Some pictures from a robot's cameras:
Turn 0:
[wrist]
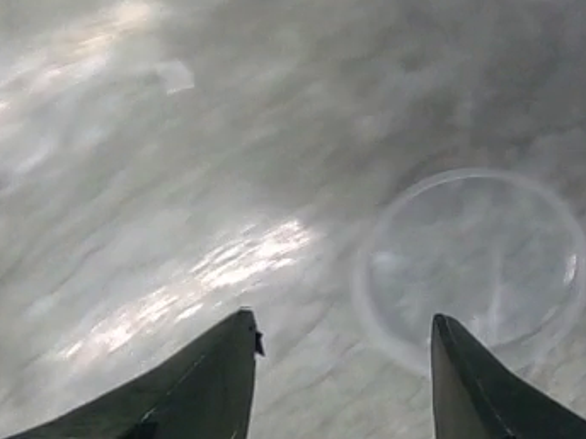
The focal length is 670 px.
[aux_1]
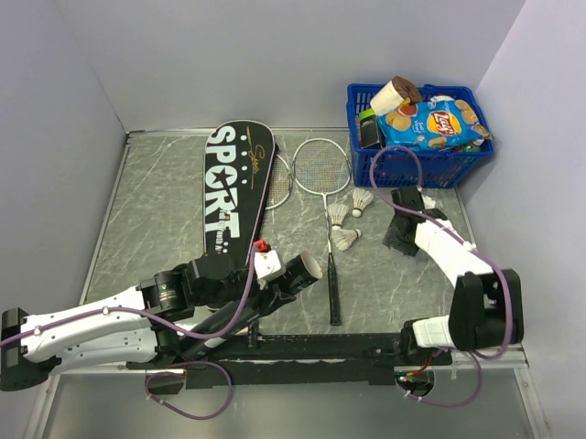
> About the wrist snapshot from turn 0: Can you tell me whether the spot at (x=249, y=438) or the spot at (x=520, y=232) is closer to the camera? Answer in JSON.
{"result": "spot at (x=520, y=232)"}
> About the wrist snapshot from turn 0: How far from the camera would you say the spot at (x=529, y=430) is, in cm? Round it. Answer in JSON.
{"result_cm": 8}
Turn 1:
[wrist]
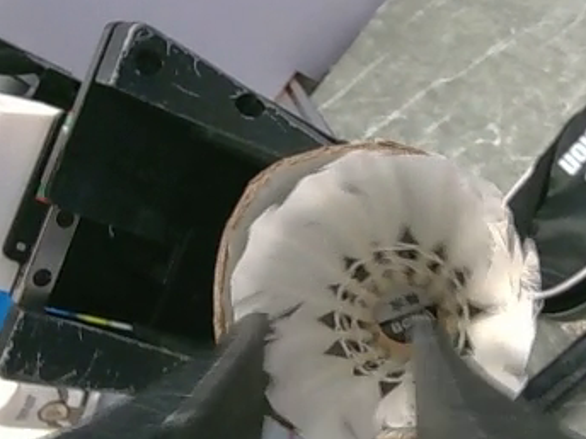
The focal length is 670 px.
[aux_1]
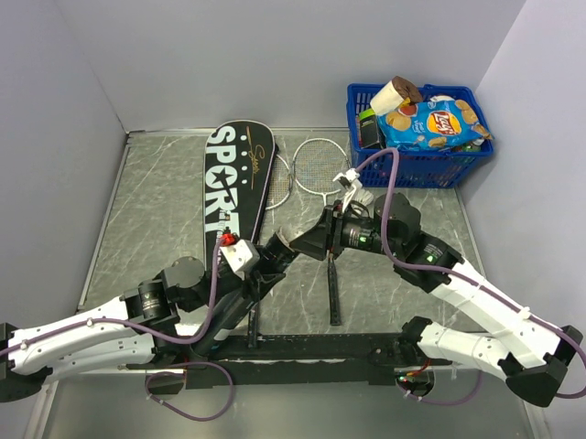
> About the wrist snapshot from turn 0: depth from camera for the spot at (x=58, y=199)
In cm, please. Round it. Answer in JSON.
{"result_cm": 20}
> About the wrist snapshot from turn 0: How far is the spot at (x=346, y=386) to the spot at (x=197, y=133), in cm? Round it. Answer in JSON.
{"result_cm": 9}
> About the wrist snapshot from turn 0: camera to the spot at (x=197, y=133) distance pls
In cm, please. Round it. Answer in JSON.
{"result_cm": 18}
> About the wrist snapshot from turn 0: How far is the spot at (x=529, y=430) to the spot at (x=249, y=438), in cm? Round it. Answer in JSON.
{"result_cm": 15}
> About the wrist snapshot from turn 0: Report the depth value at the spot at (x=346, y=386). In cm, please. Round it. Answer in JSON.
{"result_cm": 21}
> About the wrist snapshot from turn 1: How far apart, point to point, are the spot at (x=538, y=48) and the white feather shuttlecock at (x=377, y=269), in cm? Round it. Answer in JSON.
{"result_cm": 45}
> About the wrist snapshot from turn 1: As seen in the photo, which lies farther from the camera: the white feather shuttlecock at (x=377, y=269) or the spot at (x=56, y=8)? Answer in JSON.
{"result": "spot at (x=56, y=8)"}
